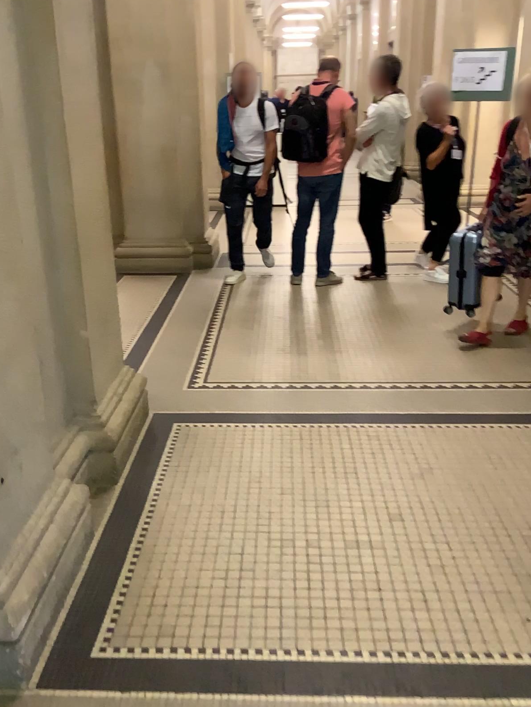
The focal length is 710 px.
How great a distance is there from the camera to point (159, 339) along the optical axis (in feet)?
14.9

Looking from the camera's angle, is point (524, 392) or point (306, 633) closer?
point (306, 633)

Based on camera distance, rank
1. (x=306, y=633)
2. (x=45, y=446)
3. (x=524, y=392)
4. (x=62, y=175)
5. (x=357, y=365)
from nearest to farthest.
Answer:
1. (x=306, y=633)
2. (x=45, y=446)
3. (x=62, y=175)
4. (x=524, y=392)
5. (x=357, y=365)

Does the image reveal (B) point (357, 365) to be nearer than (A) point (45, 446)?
No

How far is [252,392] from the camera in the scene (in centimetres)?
378

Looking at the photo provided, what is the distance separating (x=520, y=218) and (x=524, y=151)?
1.27ft

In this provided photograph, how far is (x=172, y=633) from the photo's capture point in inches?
81.0

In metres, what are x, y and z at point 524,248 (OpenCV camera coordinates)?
(1.57, -0.63, 4.38)

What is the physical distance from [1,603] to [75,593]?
0.41 m

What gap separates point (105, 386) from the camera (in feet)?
10.2

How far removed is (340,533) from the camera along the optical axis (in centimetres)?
255

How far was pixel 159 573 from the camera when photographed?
7.65 ft

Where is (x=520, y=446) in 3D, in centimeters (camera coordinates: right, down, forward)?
(114, 42, 320)

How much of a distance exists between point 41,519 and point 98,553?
36 centimetres

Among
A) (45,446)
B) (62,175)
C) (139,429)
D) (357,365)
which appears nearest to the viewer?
(45,446)

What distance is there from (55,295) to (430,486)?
1.64 meters

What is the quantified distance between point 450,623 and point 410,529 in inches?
19.4

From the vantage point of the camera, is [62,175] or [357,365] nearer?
[62,175]

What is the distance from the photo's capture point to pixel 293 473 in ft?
9.75

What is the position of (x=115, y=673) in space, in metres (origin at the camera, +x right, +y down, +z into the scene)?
(-0.41, 0.87, 1.91)

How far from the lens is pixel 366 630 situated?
81.6 inches

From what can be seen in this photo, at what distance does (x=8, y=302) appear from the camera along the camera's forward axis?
1.98m

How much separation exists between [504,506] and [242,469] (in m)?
1.04
